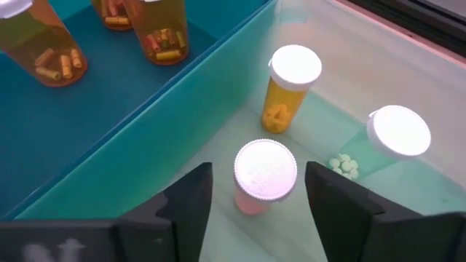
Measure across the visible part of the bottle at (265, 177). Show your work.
Physical size ≈ 2.6 cm
Edges: (234, 177), (296, 177)
Apparent size = 296 − 234 = 62 px
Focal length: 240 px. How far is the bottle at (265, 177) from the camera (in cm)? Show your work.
Depth = focal length × physical size / apparent size = 240 × 2.6 / 62 = 10.1 cm
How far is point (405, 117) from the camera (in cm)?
11.5
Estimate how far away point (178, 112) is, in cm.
12.6
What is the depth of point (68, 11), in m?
0.218
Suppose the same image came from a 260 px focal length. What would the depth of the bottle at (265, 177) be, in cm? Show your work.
Depth = focal length × physical size / apparent size = 260 × 2.6 / 62 = 10.9 cm
